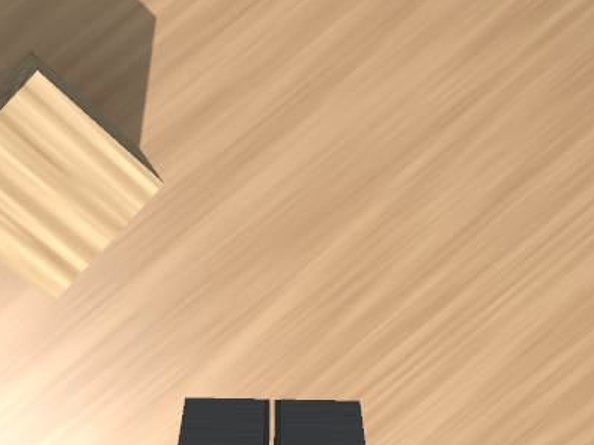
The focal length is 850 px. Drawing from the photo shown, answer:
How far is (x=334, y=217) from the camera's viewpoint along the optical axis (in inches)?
9.88

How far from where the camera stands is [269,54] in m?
0.23

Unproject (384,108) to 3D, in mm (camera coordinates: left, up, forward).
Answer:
(-25, 33, 246)

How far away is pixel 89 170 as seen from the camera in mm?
186

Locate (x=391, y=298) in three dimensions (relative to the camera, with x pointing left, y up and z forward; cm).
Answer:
(-3.0, -2.4, 26.6)

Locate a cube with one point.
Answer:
(39, 178)

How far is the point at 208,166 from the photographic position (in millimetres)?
233

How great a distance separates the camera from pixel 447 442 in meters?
0.29

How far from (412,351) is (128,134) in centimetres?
11.7

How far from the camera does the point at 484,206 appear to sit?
267mm

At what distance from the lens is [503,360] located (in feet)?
0.94

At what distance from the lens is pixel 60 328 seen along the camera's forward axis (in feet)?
0.77
